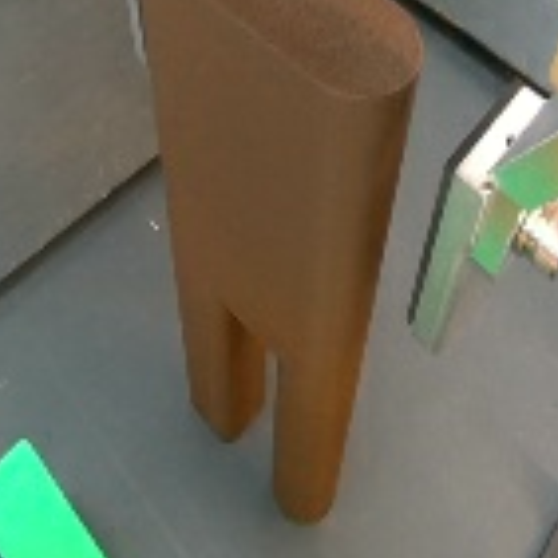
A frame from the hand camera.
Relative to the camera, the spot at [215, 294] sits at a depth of 176 millimetres.
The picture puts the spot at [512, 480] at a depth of 235 millimetres.
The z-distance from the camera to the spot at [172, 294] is 269 millimetres.
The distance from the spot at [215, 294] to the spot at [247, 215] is 38 millimetres.
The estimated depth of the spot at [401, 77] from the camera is 106 millimetres.
